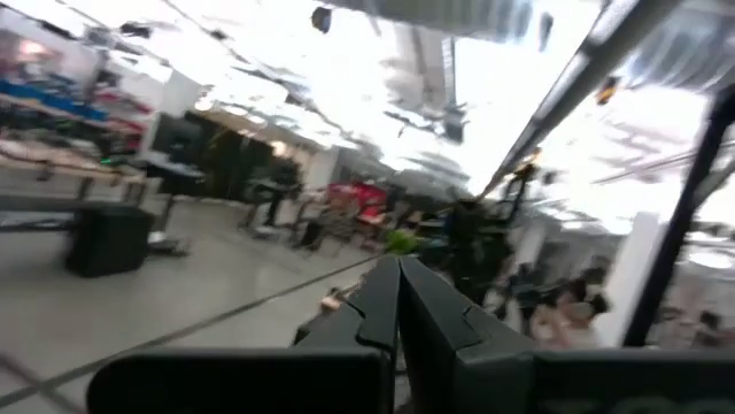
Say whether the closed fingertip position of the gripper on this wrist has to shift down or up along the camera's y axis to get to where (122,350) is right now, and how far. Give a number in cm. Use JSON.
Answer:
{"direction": "down", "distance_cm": 87.8}

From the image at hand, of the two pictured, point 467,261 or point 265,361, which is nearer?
point 265,361

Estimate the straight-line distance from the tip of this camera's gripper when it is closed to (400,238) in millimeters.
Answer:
2769

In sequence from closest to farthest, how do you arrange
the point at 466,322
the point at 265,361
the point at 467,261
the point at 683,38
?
the point at 265,361 < the point at 466,322 < the point at 467,261 < the point at 683,38

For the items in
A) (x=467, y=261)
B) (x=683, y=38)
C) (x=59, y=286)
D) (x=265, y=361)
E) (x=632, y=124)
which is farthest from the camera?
(x=632, y=124)

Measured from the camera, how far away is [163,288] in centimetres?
339.8

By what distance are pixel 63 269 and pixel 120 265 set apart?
39.6 cm

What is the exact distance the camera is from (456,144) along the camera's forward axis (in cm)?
551.1

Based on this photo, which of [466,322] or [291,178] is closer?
[466,322]

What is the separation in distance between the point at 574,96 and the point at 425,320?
2.53 metres

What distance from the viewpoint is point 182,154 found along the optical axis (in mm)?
4370

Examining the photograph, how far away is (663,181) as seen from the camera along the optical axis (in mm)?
4309

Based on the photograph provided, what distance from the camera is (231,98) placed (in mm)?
5263

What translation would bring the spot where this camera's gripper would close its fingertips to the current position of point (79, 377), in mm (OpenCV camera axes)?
(-1596, 896, 1899)

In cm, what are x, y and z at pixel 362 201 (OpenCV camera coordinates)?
(-12.2, -13.6, 599.9)

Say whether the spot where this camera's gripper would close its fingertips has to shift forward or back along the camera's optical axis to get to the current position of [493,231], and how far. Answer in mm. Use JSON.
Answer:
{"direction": "forward", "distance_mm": 609}

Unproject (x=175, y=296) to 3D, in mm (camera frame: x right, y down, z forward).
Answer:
(-1759, 774, 3335)

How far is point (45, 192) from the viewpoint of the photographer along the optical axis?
291.9 centimetres

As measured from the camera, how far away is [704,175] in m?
0.71

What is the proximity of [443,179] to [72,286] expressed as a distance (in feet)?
14.86

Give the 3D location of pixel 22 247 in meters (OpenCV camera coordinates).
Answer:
(-2.960, 0.320, 3.131)

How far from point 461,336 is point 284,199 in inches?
246.31

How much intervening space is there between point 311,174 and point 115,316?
3.82 metres

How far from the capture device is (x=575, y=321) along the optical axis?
217.9 cm

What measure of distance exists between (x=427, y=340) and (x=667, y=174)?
17.581 ft

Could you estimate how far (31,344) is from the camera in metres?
2.12

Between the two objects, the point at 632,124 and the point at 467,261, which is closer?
the point at 467,261
